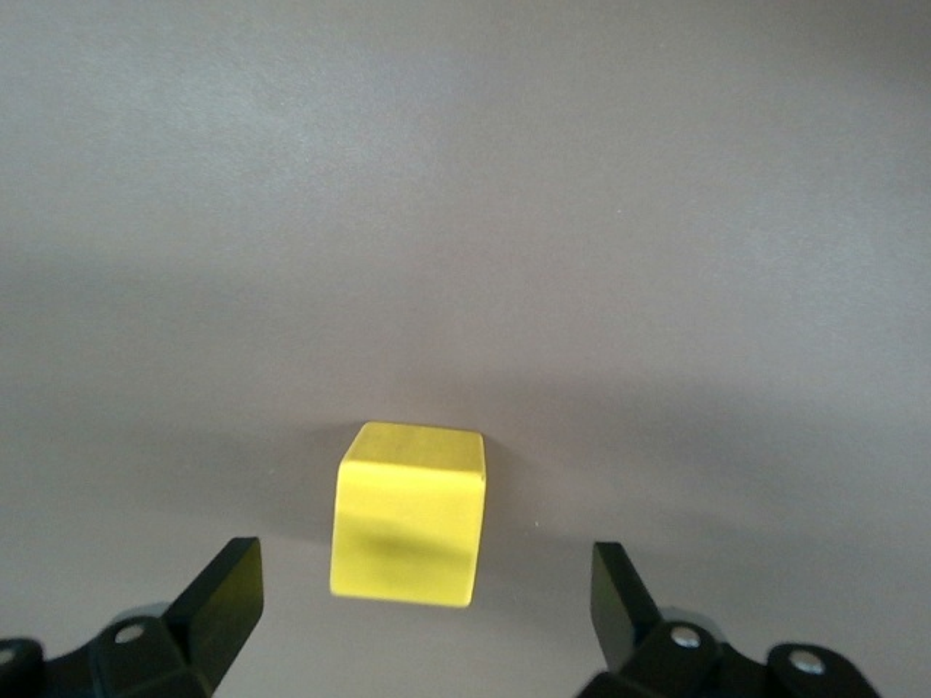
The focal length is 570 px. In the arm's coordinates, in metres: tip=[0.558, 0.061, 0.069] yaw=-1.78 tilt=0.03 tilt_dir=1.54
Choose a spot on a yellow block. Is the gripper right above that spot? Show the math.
Yellow block: pixel (412, 480)
Going straight down, the gripper lands at: (437, 525)
Gap right in the image ≈ -0.008 m
Gap up in the image ≈ 0.015 m
Image right, in the arm's axes = (cos(yaw), sin(yaw)) = (cos(-1.78), sin(-1.78)) = (-0.208, -0.978)
Image up, in the arm's axes = (-sin(yaw), cos(yaw)) = (0.978, -0.208)
Move = gap right · image right + gap up · image up = -0.008 · (-0.208, -0.978) + 0.015 · (0.978, -0.208) = (0.016, 0.005) m
New position = tip + move = (0.558, 0.061) + (0.016, 0.005) = (0.574, 0.066) m
Distance to move = √(0.016² + 0.005²) = 0.017 m
Lined up (within 0.02 m)? 0.017 < 0.02, so yes
